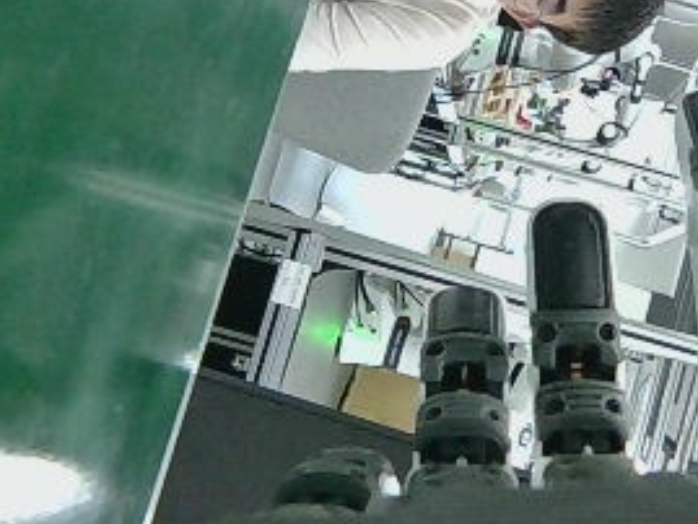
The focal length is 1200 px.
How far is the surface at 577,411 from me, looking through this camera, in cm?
approximately 26.1 centimetres

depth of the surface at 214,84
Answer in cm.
approximately 21.2 centimetres

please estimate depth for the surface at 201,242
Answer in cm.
approximately 23.6 centimetres

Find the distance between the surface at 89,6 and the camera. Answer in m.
approximately 0.151 metres

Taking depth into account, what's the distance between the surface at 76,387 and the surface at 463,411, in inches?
approximately 3.4 inches

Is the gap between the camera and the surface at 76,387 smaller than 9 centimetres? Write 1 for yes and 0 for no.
0

